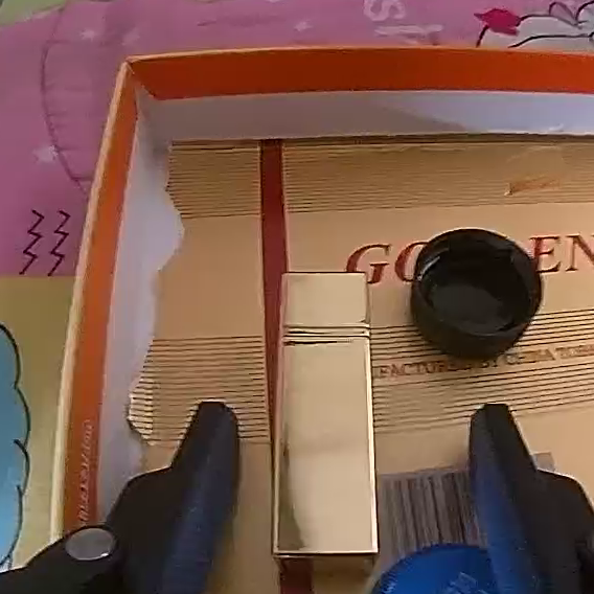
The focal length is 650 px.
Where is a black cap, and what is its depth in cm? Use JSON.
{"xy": [477, 293], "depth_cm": 14.7}
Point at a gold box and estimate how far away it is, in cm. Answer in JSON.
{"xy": [326, 443], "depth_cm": 11.4}
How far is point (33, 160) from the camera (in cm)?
17.5
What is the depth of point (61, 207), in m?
0.165
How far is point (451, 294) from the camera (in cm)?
14.7
